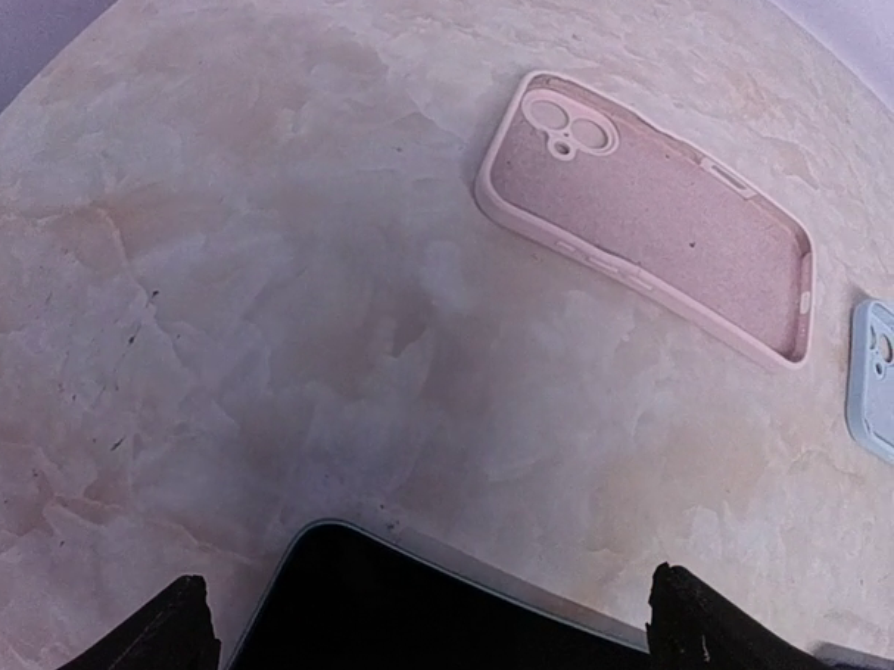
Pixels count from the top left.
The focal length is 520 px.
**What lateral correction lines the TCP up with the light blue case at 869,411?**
209 millimetres right

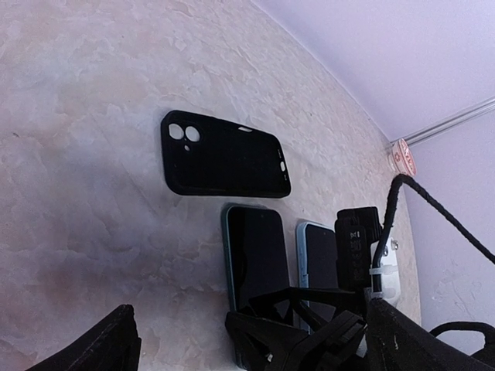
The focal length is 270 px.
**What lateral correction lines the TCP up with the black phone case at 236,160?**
12 millimetres left

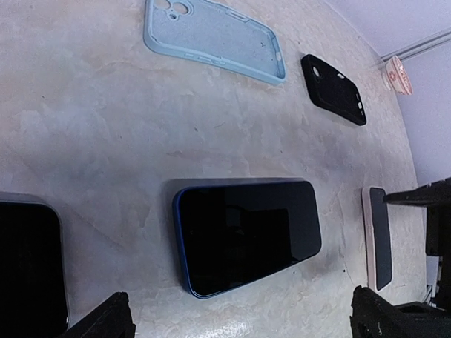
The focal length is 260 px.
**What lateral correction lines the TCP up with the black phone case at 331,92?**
130 millimetres right

